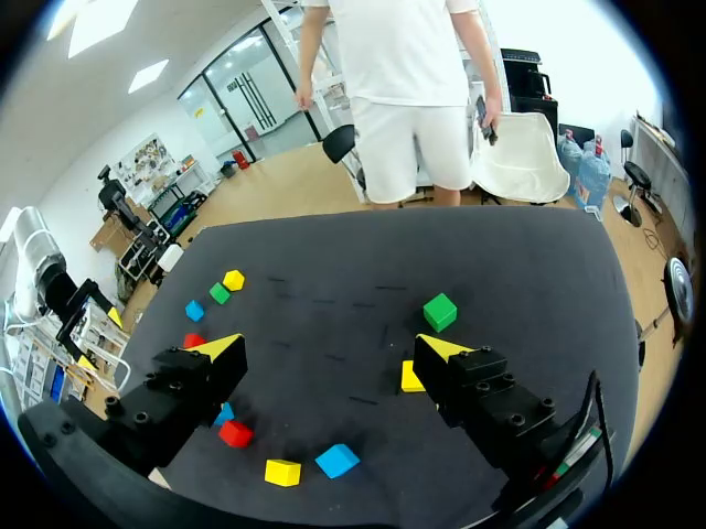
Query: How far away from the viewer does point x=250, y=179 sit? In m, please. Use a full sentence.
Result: The distance from the camera to point x=250, y=179 is 3.48 metres.
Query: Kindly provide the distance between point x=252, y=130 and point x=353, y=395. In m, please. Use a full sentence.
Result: The direct distance between point x=252, y=130 and point x=353, y=395 works out to 4.39 metres.
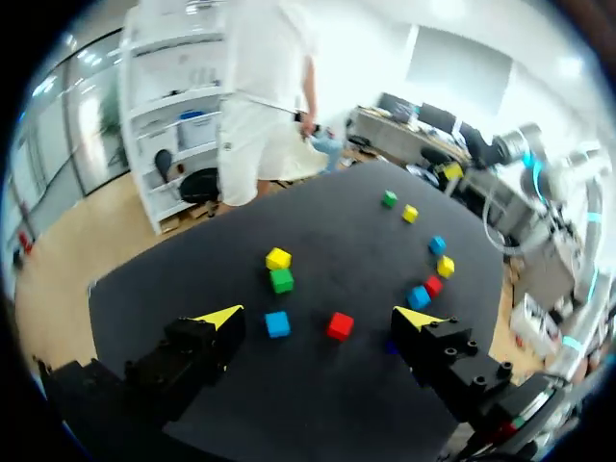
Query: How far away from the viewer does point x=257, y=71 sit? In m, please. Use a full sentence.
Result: The distance from the camera to point x=257, y=71 is 0.55 metres.
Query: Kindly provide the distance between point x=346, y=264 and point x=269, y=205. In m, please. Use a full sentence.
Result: The direct distance between point x=346, y=264 and point x=269, y=205 works out to 0.25 metres.
